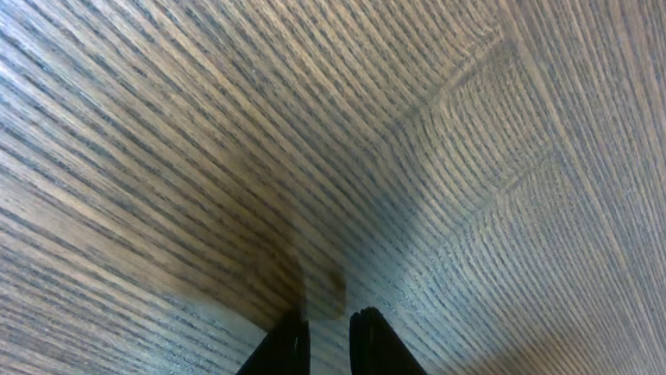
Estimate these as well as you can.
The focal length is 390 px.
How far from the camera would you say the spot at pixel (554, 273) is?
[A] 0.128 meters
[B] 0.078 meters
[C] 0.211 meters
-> [A] 0.128 meters
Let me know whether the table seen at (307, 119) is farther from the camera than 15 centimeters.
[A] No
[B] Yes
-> [A] No
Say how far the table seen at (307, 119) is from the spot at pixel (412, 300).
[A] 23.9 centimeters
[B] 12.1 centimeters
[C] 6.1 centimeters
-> [C] 6.1 centimeters
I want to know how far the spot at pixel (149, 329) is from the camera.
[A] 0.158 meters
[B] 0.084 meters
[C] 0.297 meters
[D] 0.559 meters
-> [B] 0.084 meters
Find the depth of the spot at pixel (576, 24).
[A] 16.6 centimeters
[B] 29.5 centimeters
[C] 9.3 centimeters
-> [C] 9.3 centimeters
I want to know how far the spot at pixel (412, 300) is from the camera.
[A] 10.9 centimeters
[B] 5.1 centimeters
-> [A] 10.9 centimeters
